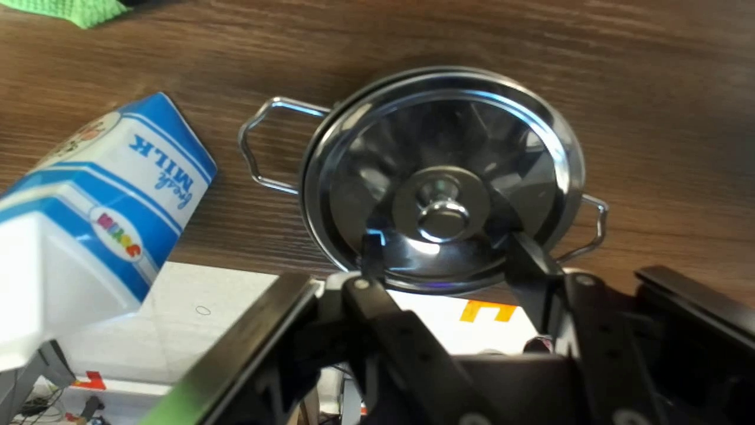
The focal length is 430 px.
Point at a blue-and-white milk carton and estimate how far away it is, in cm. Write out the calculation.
Pixel: (142, 172)
Edge pixels: (34, 167), (139, 307)
Span in pixels = √((139 − 34)² + (307 − 167)²) = 175 px
True span ≈ 5.5 cm
Distance from the camera = focal length × true span ÷ span in pixels = 430 × 5.5 ÷ 175 = 13.5 cm
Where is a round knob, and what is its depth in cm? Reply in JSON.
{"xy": [443, 220], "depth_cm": 17.3}
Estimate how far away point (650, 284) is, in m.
0.123
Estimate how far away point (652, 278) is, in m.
0.125
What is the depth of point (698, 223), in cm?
21.3
